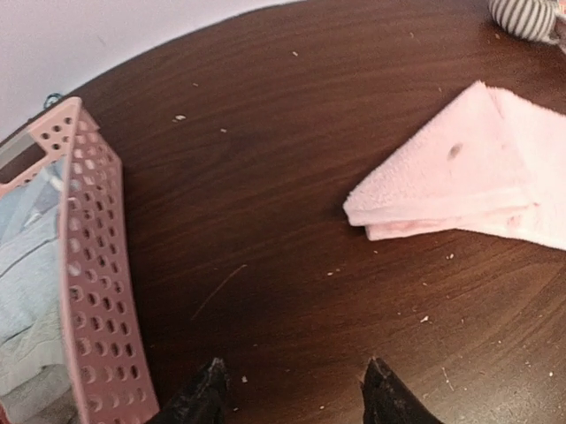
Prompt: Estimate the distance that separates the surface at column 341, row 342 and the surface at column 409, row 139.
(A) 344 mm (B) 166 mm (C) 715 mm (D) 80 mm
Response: B

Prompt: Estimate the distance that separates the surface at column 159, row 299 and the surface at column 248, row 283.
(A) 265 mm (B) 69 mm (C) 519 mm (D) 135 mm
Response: B

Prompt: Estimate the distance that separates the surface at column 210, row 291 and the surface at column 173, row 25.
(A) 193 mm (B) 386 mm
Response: B

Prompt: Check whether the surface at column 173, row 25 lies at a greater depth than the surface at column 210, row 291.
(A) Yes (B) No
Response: A

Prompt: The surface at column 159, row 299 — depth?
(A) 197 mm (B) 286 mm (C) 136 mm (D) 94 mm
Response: A

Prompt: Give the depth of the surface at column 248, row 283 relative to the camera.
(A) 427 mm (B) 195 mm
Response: B

